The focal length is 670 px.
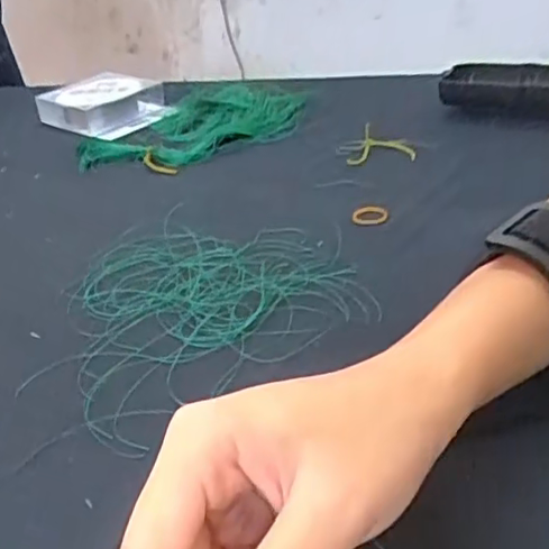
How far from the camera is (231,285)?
1.146ft

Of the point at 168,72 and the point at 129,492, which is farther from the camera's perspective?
the point at 168,72

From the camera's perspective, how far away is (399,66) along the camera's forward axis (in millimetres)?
1475

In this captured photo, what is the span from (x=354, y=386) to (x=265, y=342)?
113 mm

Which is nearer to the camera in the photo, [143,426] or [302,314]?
[143,426]

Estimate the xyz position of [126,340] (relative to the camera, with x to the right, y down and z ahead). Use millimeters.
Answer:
(-73, 33, 323)

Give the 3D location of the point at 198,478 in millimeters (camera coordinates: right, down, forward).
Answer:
(-20, 54, 171)

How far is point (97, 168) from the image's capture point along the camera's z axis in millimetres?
500

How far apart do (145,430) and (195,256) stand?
0.139 m

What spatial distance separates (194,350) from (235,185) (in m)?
0.166

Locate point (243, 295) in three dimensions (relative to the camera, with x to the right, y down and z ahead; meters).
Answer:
(-0.016, 0.011, 0.339)

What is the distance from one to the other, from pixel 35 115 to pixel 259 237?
32.2 cm

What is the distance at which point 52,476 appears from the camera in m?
0.249

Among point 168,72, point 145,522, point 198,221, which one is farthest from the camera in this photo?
point 168,72

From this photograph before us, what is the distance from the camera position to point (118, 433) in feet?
0.869

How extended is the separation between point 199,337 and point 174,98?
345 mm

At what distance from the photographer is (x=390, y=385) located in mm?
200

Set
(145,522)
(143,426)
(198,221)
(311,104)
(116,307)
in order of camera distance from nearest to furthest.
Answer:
(145,522)
(143,426)
(116,307)
(198,221)
(311,104)

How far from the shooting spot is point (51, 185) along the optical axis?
1.630 ft

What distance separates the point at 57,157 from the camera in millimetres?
515

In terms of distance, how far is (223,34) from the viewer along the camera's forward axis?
117.3 centimetres

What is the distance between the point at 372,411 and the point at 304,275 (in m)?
0.166

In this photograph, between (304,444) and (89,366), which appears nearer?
(304,444)
